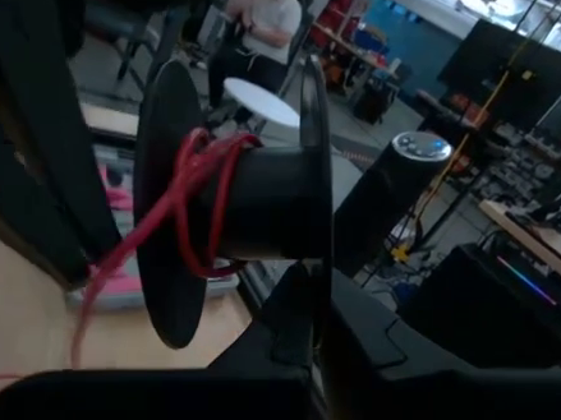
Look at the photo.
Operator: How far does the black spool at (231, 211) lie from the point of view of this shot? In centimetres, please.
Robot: 11.1 centimetres.
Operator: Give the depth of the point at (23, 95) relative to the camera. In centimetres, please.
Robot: 7.7 centimetres.
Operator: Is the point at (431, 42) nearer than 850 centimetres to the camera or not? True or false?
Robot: True.
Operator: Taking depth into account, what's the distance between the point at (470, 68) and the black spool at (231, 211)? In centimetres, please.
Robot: 268.4 centimetres.
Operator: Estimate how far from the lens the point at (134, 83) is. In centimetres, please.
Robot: 297.6 centimetres.
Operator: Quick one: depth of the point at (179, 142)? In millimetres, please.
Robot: 121 millimetres.
